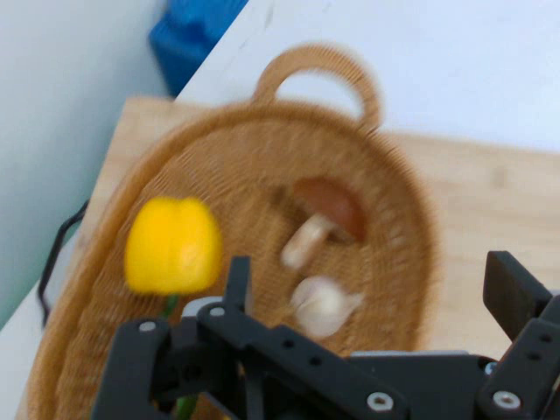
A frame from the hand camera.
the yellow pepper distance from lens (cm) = 40
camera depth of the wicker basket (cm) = 49
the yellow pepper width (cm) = 8
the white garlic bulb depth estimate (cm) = 41
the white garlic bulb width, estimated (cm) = 5
